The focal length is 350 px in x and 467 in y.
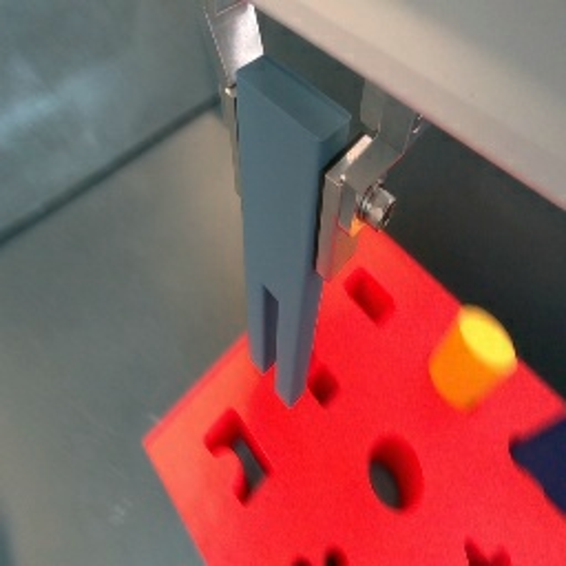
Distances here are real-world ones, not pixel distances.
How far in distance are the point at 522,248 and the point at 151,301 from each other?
328 mm

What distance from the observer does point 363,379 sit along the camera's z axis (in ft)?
0.816

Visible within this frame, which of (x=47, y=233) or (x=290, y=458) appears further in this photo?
(x=47, y=233)

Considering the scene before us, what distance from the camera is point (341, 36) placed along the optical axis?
0.076m

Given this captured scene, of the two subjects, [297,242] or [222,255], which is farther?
[222,255]

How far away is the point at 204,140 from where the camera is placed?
1.429ft

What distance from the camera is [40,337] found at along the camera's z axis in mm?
317

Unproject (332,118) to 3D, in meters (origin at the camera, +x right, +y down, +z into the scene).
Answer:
(0.017, -0.038, 0.104)

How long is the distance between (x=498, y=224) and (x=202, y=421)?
0.868 feet

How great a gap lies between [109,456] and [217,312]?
0.126 m

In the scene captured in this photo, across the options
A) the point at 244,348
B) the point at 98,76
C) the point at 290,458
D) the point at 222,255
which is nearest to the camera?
the point at 290,458

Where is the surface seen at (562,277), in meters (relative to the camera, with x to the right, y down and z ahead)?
(0.220, -0.003, 0.263)

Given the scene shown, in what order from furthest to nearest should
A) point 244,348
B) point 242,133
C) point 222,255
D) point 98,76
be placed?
1. point 98,76
2. point 222,255
3. point 244,348
4. point 242,133

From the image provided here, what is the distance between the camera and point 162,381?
300 mm

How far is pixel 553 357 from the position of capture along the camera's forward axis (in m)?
0.284

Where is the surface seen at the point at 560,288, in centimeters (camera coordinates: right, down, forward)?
(22.1, 0.3, 26.6)

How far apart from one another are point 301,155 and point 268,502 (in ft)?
0.558

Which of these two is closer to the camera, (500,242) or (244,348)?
(244,348)

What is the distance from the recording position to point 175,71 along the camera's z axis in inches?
17.35

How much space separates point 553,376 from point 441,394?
12.5 centimetres

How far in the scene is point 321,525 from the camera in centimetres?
20.9

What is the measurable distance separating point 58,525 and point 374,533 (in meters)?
0.226

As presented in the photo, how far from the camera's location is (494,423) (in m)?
0.235
